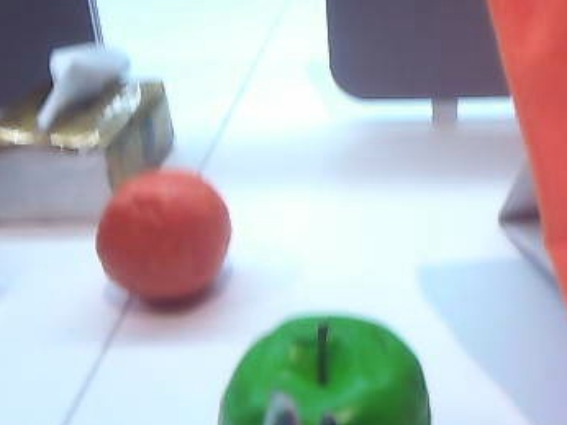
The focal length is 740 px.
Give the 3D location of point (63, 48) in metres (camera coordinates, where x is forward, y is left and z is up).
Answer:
(0.662, 0.189, 0.142)

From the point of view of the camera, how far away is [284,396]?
0.27m

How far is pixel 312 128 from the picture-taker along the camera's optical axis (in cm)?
66.1

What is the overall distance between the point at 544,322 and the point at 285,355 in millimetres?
175

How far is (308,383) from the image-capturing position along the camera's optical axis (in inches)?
10.99

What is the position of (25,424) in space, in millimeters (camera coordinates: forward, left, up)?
(374, 118, -97)

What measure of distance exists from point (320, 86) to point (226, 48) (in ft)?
0.63

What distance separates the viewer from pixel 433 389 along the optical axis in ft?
1.19

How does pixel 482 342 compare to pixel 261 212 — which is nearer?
pixel 482 342

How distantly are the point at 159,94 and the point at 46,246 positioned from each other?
157 millimetres

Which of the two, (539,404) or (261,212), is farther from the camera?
(261,212)

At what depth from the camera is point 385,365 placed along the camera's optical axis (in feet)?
0.91

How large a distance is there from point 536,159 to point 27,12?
511mm

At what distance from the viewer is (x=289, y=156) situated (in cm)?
61.1

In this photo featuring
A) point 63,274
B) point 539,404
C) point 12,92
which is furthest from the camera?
point 12,92

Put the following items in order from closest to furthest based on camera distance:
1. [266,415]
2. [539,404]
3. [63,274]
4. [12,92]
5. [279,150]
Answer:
[266,415], [539,404], [63,274], [279,150], [12,92]

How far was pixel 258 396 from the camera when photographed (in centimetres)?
27.5

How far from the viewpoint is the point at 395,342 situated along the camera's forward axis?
11.42 inches

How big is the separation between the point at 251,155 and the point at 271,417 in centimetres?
37.8

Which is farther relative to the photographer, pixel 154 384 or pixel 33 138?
pixel 33 138

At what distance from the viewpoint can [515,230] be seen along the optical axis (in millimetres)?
473

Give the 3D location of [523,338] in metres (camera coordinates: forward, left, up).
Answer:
(0.385, -0.125, -0.066)

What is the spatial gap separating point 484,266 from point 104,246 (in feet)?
0.72
